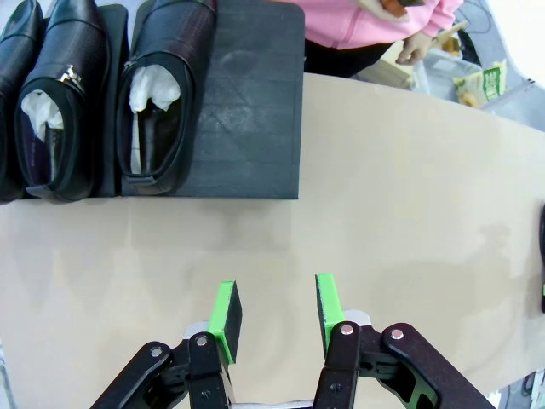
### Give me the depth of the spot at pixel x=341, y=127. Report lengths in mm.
454 mm

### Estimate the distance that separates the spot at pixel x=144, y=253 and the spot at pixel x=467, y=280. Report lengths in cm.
53.0 cm

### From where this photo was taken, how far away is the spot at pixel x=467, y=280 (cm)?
46.8 cm

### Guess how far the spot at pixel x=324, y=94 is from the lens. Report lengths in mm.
455 mm

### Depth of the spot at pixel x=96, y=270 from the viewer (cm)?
37.7 cm

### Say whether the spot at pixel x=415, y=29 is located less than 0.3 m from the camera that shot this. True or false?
false

